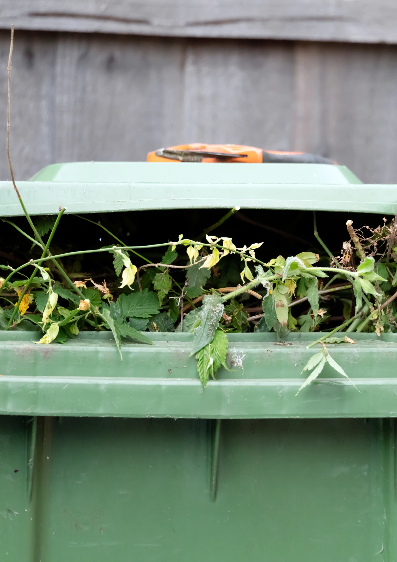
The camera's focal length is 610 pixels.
<question>Tell me how far into the scene the green stem @ (34, 269) sits, measured from the camera. Roughly is fine. Answer in a sentence.</question>
<answer>The green stem @ (34, 269) lies at roughly 663 millimeters from the camera.</answer>
<question>Could you tell me how far apart the nettle leaf @ (207, 321) and the green stem @ (34, 269) really are? Roughly is fine. Answer in a sentence.</question>
<answer>The direct distance between the nettle leaf @ (207, 321) and the green stem @ (34, 269) works out to 196 millimeters.</answer>
<question>Would the thin bare twig @ (8, 109) be more than 360 millimeters from the camera in this shot? Yes or no?</question>
<answer>Yes</answer>
<question>What's the distance from my viewpoint to point (209, 333)? Roughly is fine. Answer in a sentence.</question>
<answer>In camera coordinates, point (209, 333) has a depth of 648 millimeters.</answer>
<question>Where along the depth axis is the nettle leaf @ (207, 321), counting from the camera? Roughly is fine. Answer in a sentence.</question>
<answer>Measured from the camera, the nettle leaf @ (207, 321) is 657 millimeters away.</answer>
